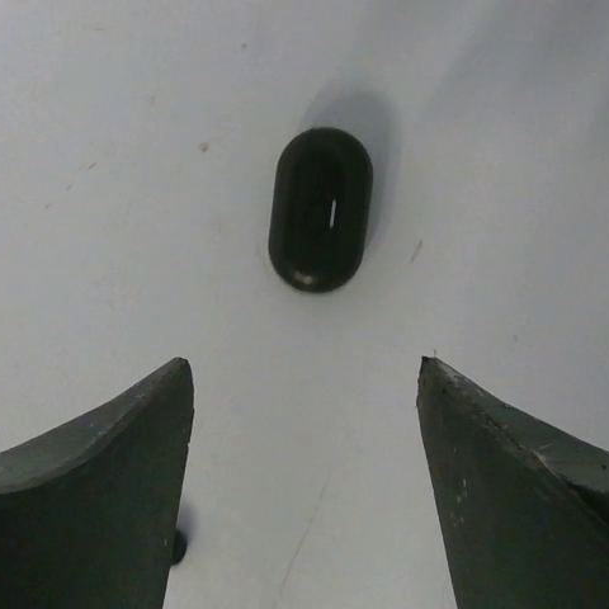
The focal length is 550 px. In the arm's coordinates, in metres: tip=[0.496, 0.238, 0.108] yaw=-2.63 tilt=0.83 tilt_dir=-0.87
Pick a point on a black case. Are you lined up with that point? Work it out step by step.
Black case: pixel (320, 209)
Where the gripper would land if lowered vertically: (348, 331)
Gap right in the image ≈ -0.008 m
Gap up in the image ≈ 0.051 m
Image right, in the arm's axes = (cos(yaw), sin(yaw)) = (cos(-2.63), sin(-2.63)) = (-0.872, -0.490)
Image up, in the arm's axes = (-sin(yaw), cos(yaw)) = (0.490, -0.872)
Move = gap right · image right + gap up · image up = -0.008 · (-0.872, -0.490) + 0.051 · (0.490, -0.872) = (0.032, -0.041) m
Goal = tip + move = (0.496, 0.238) + (0.032, -0.041) = (0.528, 0.197) m
Length of the move = √(0.032² + (-0.041)²) = 0.052 m
Lined up (within 0.02 m)? 0.052 ≥ 0.02, so no
